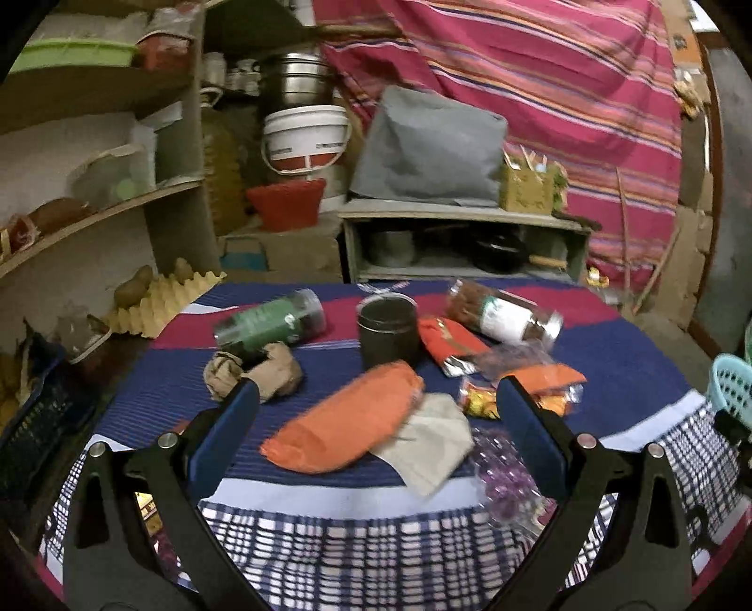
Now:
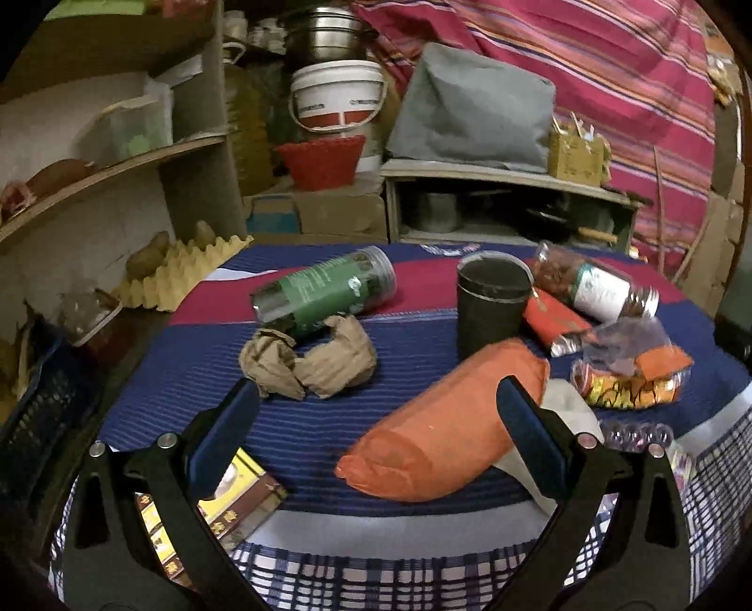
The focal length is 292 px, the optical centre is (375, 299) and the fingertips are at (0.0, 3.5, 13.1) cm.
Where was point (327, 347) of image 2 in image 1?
[261, 365]
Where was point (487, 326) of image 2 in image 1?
[378, 352]
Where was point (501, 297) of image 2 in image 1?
[385, 329]
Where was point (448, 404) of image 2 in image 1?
[342, 407]
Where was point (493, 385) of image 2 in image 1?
[377, 395]
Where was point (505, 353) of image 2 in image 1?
[391, 371]
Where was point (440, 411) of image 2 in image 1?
[335, 411]
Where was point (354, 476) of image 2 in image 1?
[272, 454]
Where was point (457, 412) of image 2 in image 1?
[347, 413]
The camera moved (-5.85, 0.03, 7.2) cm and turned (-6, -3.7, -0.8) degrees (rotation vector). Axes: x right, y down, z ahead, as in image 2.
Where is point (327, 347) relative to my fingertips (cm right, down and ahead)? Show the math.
Same point in image 1: (261, 365)
Lens distortion: too large to triangulate
Estimated depth ~ 19.7 cm
Right of the camera = (x - centre x) * depth / focal length = (327 - 375) * 19.7 / 292 = -3.2 cm
Down from the camera = (y - centre y) * depth / focal length = (347 - 299) * 19.7 / 292 = 3.2 cm
From the fingertips = (right, down, depth) - fingertips = (-3.2, 3.2, 19.7) - (0.0, 3.5, 13.1) = (-3.2, -0.3, 6.6) cm
If I closed now, would that point be between the fingertips? no
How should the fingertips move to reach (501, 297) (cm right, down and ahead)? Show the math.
Same point in image 1: (385, 329)
Lens distortion: too large to triangulate
Estimated depth ~ 17.8 cm
Right of the camera ~ 8.2 cm
Down from the camera ~ -0.1 cm
From the fingertips = (right, down, depth) - fingertips = (8.2, -0.1, 17.8) - (0.0, 3.5, 13.1) = (8.2, -3.6, 4.7) cm
If I closed now, would that point be between the fingertips? no
